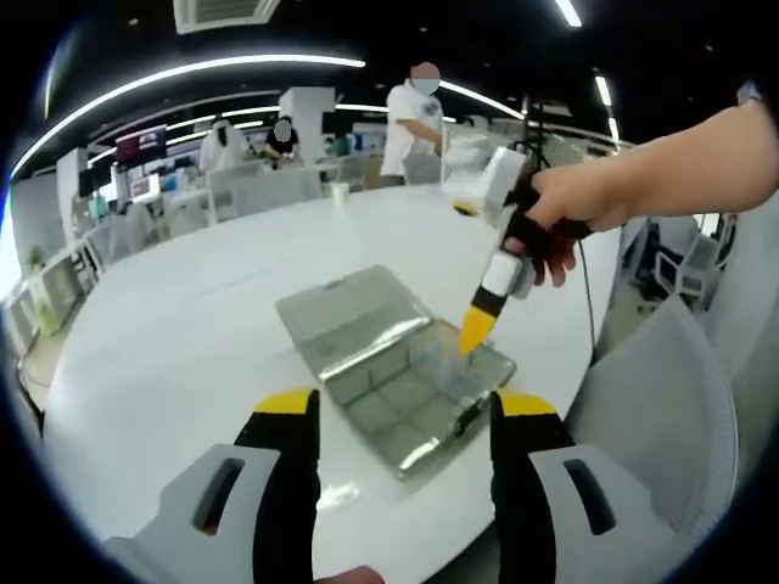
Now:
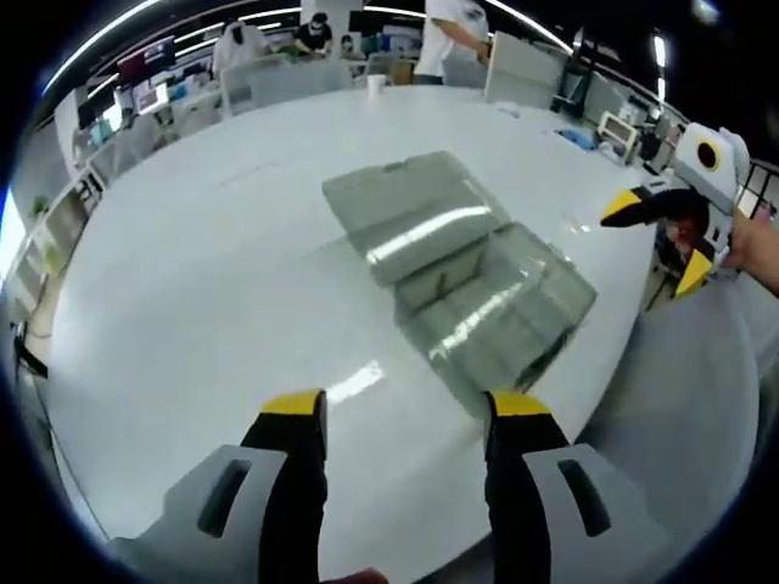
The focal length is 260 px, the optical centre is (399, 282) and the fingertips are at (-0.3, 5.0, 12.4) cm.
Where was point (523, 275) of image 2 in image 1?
[448, 362]
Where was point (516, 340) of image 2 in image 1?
[442, 417]
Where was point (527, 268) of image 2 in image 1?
[451, 355]
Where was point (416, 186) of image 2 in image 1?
[353, 300]
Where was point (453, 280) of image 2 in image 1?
[384, 374]
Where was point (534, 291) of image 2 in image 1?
[458, 374]
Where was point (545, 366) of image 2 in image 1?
[473, 437]
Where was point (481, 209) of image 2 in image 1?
[409, 312]
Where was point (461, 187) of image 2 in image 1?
[393, 296]
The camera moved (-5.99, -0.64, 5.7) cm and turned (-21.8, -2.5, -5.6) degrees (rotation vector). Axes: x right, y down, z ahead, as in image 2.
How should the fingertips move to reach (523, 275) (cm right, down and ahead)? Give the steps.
Match in image 1: (448, 362)
Lens distortion: too large to triangulate
Depth: about 22.4 cm
Right of the camera: about 11.7 cm
Down from the camera: about -0.7 cm
Offset = (right, down, depth) - fingertips = (11.7, -0.7, 22.4) - (-0.3, 5.0, 12.4) = (12.0, -5.7, 10.0) cm
Between the fingers? no
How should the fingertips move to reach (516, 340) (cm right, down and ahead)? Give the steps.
Match in image 1: (442, 417)
Lens distortion: too large to triangulate
Depth: about 21.6 cm
Right of the camera: about 10.7 cm
Down from the camera: about 5.2 cm
Offset = (right, down, depth) - fingertips = (10.7, 5.2, 21.6) - (-0.3, 5.0, 12.4) = (11.0, 0.2, 9.2) cm
Between the fingers? no
